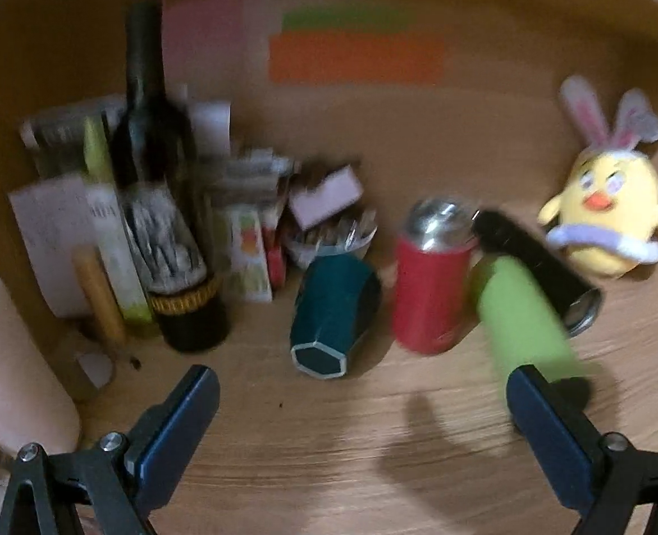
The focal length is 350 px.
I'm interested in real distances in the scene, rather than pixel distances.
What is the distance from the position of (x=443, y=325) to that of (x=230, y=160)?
0.780 feet

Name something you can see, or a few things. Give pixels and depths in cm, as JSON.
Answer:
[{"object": "red cup", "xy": [434, 289], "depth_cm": 24.6}, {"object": "dark wine bottle", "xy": [161, 188], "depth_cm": 21.5}, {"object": "teal faceted cup", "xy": [333, 315], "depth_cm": 25.6}, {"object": "green cup", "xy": [524, 320], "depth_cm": 23.2}, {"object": "yellow chick plush", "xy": [611, 205], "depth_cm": 31.2}, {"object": "black cup", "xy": [538, 264], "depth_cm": 30.6}]

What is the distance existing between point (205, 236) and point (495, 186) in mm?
380

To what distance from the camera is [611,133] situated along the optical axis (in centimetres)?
34.1

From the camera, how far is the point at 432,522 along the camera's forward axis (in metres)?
0.16

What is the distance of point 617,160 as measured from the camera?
1.006 feet

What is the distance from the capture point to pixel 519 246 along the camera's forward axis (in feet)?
1.10

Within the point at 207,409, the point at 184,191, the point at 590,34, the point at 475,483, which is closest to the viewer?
the point at 207,409

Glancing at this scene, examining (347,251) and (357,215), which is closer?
(347,251)

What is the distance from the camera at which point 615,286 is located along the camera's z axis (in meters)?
0.35

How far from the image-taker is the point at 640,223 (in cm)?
29.0

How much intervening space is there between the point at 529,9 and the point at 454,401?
1.525ft

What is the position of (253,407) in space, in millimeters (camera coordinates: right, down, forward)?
(-60, 108, 248)

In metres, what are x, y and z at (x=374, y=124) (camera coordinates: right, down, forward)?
(0.051, -0.170, 0.381)

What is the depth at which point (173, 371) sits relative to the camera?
10.88 inches

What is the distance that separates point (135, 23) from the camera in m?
0.16

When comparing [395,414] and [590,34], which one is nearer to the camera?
[395,414]

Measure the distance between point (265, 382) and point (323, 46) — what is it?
348 millimetres
